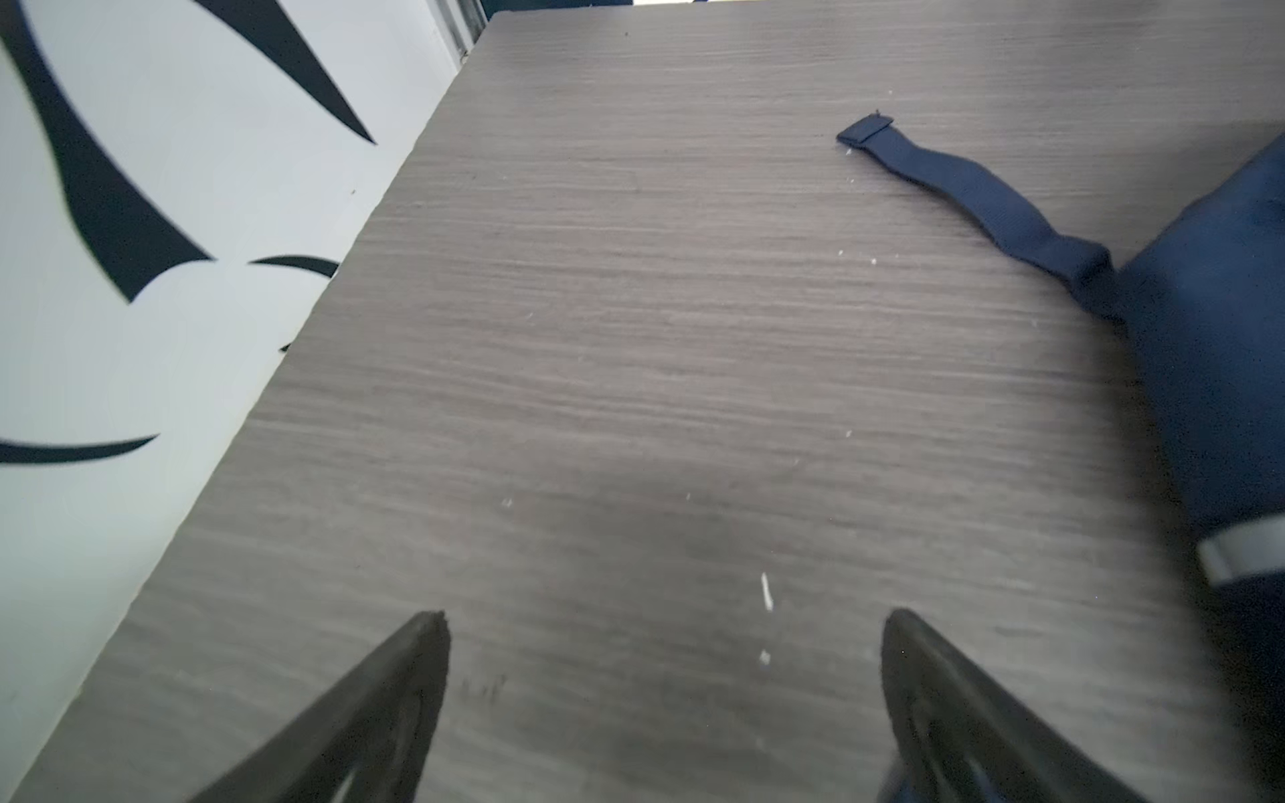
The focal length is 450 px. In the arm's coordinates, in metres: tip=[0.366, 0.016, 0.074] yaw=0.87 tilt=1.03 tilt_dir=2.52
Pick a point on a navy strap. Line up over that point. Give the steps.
Navy strap: pixel (1077, 260)
Going straight down, the gripper lands at: (674, 662)
Gap right in the image ≈ 0.173 m
Gap up in the image ≈ 0.133 m
Image right, in the arm's axes = (cos(yaw), sin(yaw)) = (cos(0.87), sin(0.87)) = (0.645, 0.764)
Image up, in the arm's axes = (-sin(yaw), cos(yaw)) = (-0.764, 0.645)
Move = gap right · image right + gap up · image up = 0.173 · (0.645, 0.764) + 0.133 · (-0.764, 0.645) = (0.010, 0.218) m
New position = tip + move = (0.366, 0.016) + (0.010, 0.218) = (0.376, 0.234) m
Distance to move = √(0.010² + 0.218²) = 0.218 m
Lined up already (within 0.02 m)? 0.218 ≥ 0.02, so no
